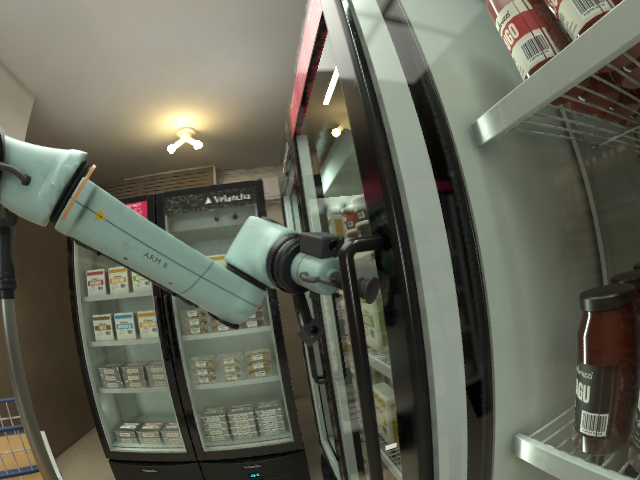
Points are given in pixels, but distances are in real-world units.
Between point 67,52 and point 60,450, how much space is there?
10.322ft

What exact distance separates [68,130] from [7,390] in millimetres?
2125

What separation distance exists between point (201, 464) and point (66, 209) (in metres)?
1.940

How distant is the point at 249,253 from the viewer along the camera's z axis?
1.236ft

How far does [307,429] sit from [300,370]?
93.0 centimetres

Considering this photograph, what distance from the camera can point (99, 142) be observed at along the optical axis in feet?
7.199

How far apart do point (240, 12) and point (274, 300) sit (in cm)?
160.1

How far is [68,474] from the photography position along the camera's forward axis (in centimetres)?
138.5

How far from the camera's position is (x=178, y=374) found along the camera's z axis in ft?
5.074

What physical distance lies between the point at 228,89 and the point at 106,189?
2.137m

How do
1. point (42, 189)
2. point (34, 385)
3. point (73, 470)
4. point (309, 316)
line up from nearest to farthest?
point (42, 189)
point (309, 316)
point (73, 470)
point (34, 385)

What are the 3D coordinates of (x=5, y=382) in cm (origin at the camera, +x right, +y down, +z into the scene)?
(-237.5, 107.6, 132.2)

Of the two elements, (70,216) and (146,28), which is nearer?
(70,216)

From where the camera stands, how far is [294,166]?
1089mm

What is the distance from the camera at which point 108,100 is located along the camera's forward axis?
171.7 centimetres

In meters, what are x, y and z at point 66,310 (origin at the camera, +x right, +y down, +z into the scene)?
(-2.644, 0.735, 2.463)

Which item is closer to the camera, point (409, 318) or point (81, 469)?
point (409, 318)

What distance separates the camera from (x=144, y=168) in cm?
294.5

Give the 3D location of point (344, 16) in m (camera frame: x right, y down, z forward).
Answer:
(0.028, -0.256, 0.295)

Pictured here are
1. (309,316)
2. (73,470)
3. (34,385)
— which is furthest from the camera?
(34,385)

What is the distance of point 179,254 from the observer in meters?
0.318

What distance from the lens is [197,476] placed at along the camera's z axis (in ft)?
4.748
